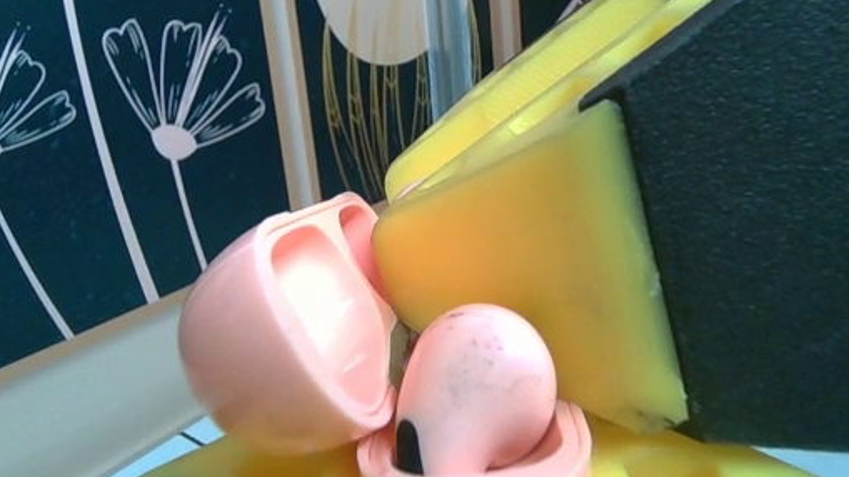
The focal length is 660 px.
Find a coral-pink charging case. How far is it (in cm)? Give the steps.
Location: (286, 319)
Endpoints: (266, 221), (310, 450)
Size in pixels = √((310 - 266)² + (450 - 221)²) = 233 px
Real size ≈ 2.2 cm
Depth = focal length · real size / size in pixels = 660 · 2.2 / 233 = 6.2 cm
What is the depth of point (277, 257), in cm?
6.4
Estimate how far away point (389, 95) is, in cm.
81.1
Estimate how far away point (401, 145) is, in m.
0.84
